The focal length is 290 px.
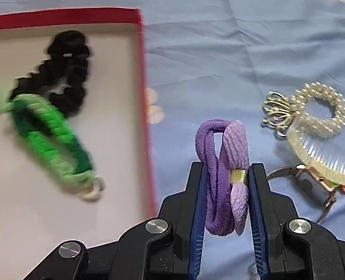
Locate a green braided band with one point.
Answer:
[48, 137]

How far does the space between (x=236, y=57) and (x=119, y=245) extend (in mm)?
226

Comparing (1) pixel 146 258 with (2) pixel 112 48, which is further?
(2) pixel 112 48

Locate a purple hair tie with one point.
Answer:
[222,165]

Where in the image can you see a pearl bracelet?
(321,109)

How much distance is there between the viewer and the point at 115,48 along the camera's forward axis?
0.816 ft

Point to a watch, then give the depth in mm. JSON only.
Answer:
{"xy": [310, 179], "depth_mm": 206}

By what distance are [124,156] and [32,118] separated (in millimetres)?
74

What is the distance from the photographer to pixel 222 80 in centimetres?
25.0

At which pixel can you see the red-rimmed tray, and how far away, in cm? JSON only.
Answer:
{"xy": [141, 72], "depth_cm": 22.3}

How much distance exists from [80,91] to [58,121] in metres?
0.033

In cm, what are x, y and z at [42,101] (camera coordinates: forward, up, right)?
(19.0, 2.4, -9.3)

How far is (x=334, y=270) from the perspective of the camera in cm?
6.0

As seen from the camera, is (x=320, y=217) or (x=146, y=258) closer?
(x=146, y=258)

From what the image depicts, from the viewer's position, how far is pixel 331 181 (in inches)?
8.33

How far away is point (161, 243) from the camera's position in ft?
0.269

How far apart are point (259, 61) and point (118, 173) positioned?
16.8 centimetres

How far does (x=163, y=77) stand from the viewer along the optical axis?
0.245m

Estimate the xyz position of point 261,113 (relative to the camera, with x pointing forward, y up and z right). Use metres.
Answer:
(0.239, 0.022, 0.076)

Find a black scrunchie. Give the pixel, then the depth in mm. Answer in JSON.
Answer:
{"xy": [66, 72], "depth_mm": 219}

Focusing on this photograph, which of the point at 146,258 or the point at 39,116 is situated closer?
the point at 146,258

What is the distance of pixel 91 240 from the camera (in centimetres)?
18.4

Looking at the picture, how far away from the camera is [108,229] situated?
0.188 meters
